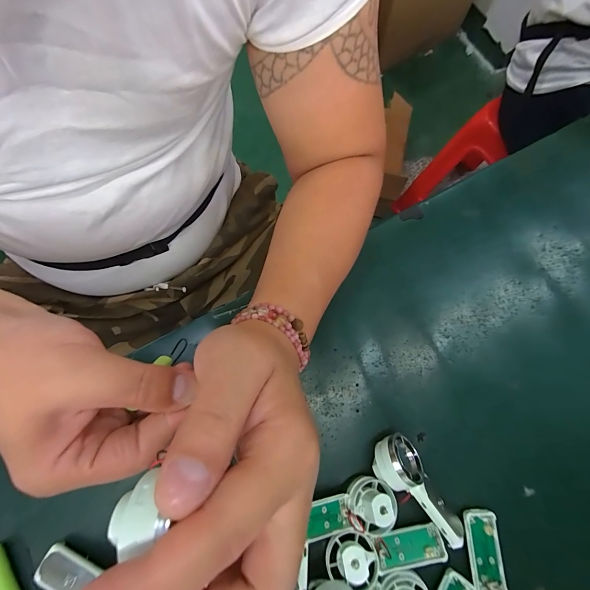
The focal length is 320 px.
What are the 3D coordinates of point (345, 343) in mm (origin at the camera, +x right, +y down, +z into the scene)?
(49, 47, 308)

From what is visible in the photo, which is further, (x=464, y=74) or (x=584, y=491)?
(x=464, y=74)

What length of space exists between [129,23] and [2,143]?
0.116 meters

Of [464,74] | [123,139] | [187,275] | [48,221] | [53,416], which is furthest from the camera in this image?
[464,74]

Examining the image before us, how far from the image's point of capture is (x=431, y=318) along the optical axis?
0.319 metres

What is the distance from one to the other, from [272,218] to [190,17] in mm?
304

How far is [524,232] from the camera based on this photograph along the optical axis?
348 millimetres

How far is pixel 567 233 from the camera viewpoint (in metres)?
0.342

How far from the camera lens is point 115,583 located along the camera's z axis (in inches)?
3.72

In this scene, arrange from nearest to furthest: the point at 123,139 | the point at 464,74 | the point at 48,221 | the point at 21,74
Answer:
the point at 21,74 → the point at 123,139 → the point at 48,221 → the point at 464,74

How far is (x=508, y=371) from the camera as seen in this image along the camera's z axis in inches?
12.08

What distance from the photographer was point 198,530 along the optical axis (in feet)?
0.342

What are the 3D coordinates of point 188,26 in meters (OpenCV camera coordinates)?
(-0.061, -0.154, 0.182)

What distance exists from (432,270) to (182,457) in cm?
29.8

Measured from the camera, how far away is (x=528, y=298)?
326 mm

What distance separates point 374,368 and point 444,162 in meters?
0.813

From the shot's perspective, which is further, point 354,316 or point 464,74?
point 464,74

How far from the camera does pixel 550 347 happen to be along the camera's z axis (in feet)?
1.025

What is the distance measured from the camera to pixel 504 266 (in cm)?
33.2

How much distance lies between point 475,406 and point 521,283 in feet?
0.451

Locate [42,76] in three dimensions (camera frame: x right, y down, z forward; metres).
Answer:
(-0.149, -0.129, 0.186)

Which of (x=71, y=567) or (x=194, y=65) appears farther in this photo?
(x=71, y=567)

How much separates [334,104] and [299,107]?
27 mm
